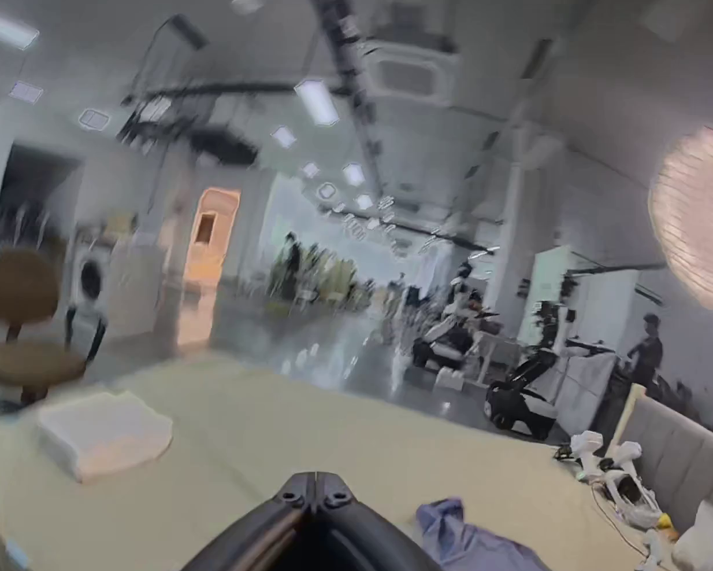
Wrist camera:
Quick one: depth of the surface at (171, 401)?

About 0.74 m.

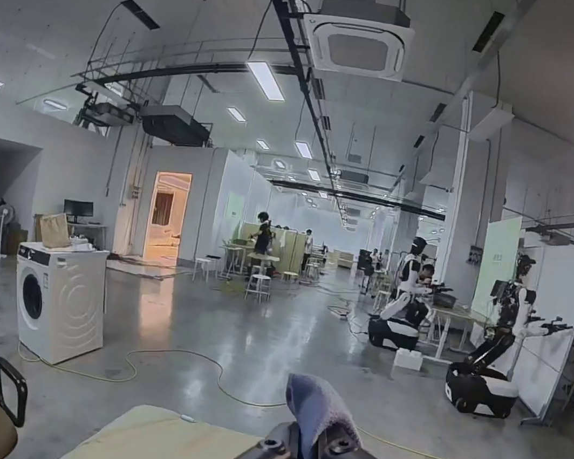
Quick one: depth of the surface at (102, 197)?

About 6.53 m.

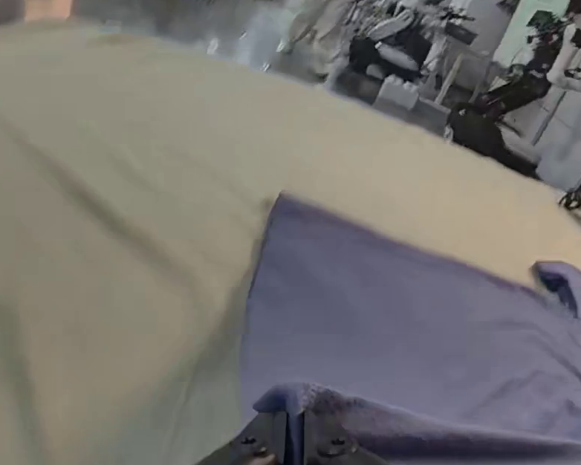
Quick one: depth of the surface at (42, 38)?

About 0.73 m.

